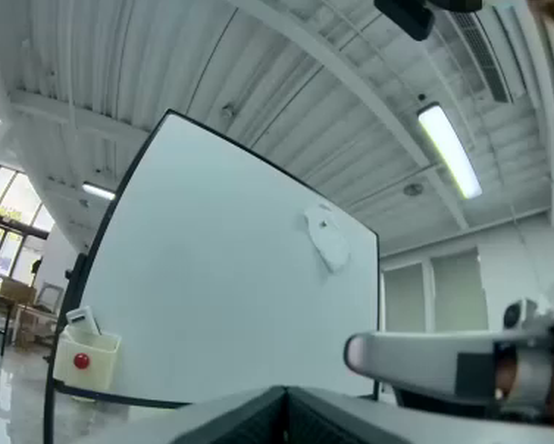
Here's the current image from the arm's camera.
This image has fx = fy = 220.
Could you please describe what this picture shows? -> The picture shows a large whiteboard with a white cloth-like item on its surface and a cream container at its lower left, in a room with a white beamed ceiling and bright lights.
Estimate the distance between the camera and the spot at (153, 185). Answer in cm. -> About 56 cm.
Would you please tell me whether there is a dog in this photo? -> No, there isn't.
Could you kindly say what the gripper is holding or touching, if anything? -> The gripper at the bottom edge does not appear to be holding anything.
